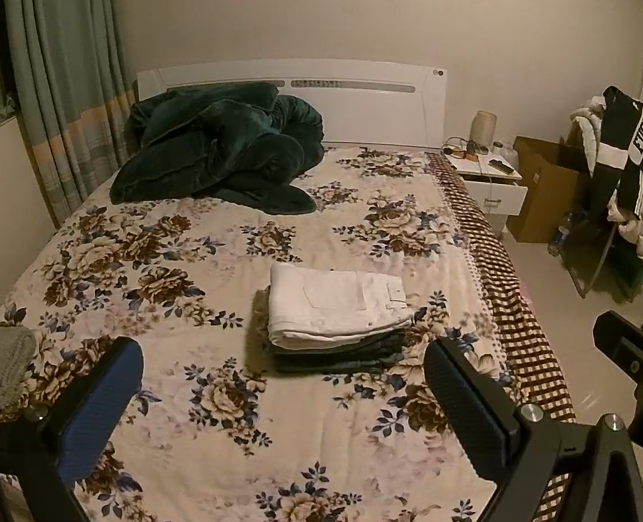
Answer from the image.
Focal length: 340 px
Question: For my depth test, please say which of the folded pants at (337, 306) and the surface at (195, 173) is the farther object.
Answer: the surface at (195, 173)

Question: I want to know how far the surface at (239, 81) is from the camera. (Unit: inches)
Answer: approximately 72.1 inches

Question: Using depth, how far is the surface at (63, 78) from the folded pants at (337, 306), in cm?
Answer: approximately 170.2 centimeters

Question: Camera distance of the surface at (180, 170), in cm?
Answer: approximately 139.6 centimeters

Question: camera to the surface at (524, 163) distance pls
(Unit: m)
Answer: approximately 2.035 meters

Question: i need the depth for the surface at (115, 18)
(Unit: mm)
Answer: approximately 1426 millimeters

